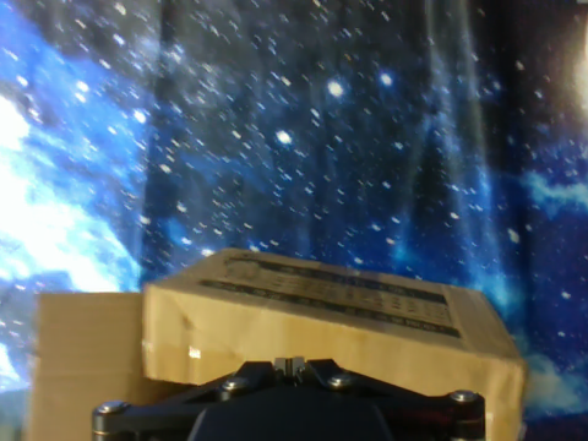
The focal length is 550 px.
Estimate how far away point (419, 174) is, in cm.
40.6
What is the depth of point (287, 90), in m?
0.413
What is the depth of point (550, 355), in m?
0.411
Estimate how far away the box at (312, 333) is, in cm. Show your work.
True size ≈ 20.2 cm
Endpoints: (144, 303), (525, 373)
Size in pixels = √((525 − 144)² + (373 − 303)²) = 387 px
Depth = focal length × true size ÷ size in pixels = 550 × 20.2 ÷ 387 = 28.7 cm
